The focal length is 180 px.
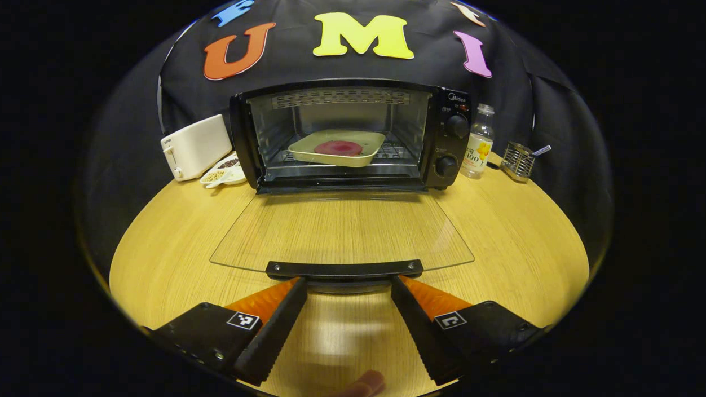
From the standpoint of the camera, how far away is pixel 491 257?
0.554ft

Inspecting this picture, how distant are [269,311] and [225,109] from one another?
2.250 feet

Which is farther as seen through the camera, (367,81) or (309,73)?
(309,73)

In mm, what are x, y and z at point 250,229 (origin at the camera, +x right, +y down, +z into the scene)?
(-142, 48, 218)

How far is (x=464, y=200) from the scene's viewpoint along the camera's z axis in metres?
0.267

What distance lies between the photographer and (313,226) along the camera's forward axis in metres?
0.226

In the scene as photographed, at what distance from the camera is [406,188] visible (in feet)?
0.884

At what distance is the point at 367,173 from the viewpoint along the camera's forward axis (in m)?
0.269

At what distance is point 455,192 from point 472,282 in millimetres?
192

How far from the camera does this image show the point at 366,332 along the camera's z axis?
112 millimetres

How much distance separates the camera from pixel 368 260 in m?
0.181

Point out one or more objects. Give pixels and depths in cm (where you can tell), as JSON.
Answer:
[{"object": "black electric oven", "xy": [449, 136], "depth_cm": 20.5}, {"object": "wooden table", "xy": [511, 243]}, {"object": "white toaster", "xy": [195, 146]}, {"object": "metal holder", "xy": [518, 160]}, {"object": "clear bottle", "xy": [479, 142]}, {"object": "pale tray", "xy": [308, 150], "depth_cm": 27.7}]

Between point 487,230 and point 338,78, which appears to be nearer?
point 338,78

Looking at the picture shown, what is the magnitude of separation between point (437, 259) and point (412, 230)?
0.054 meters

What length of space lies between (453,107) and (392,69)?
16.19 inches

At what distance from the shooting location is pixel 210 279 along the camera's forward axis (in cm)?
14.3

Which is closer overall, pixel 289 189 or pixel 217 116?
pixel 289 189

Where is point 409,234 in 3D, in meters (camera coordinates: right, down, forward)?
(0.070, 0.050, 0.211)
